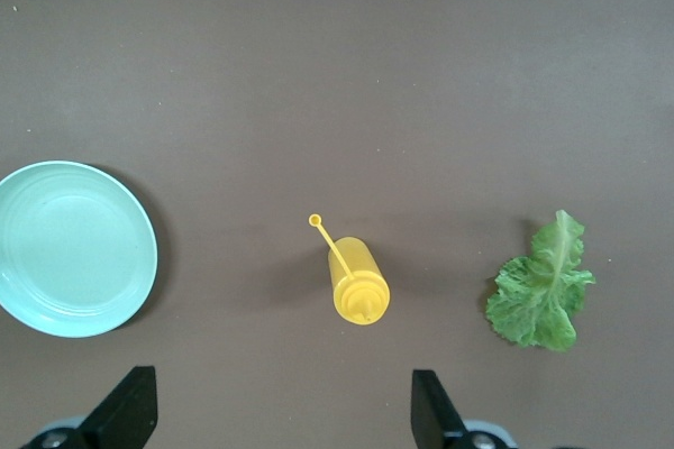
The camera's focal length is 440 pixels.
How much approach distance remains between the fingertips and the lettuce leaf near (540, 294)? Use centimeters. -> Around 31.8 cm
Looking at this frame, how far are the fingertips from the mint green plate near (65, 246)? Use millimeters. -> Around 430 mm
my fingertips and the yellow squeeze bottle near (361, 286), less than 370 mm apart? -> Yes
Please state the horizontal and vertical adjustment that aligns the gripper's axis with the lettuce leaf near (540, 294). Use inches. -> Right: 10.5 in; down: 2.4 in
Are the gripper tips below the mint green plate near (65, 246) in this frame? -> Yes
